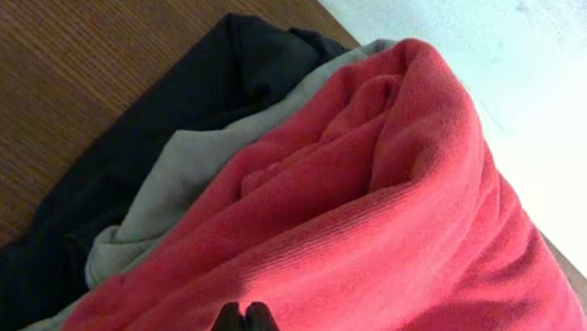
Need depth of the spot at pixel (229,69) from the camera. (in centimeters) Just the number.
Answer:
21.7
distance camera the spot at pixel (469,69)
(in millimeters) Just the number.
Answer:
282
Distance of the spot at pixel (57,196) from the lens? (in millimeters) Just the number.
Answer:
171
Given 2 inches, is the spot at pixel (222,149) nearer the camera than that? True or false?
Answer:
False
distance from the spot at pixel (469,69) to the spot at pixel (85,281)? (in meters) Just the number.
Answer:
0.249
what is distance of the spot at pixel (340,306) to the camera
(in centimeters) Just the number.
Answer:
12.0
